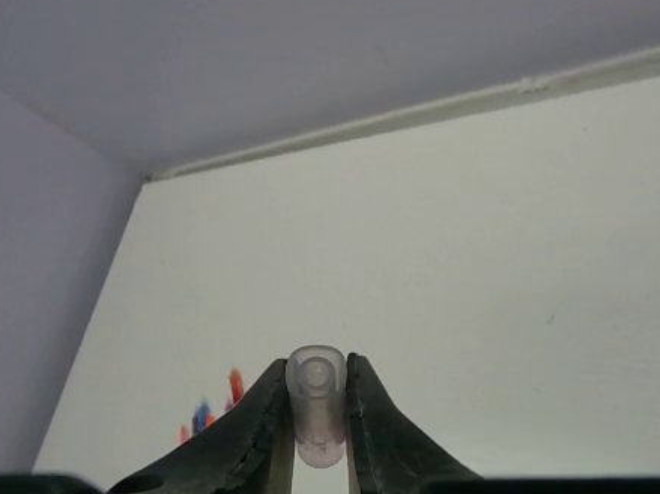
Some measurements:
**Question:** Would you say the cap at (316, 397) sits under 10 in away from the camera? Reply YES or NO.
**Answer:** YES

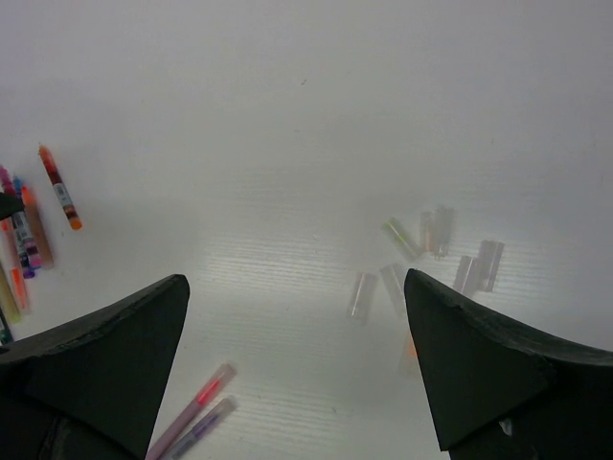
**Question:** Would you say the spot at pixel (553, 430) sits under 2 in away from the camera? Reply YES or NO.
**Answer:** NO

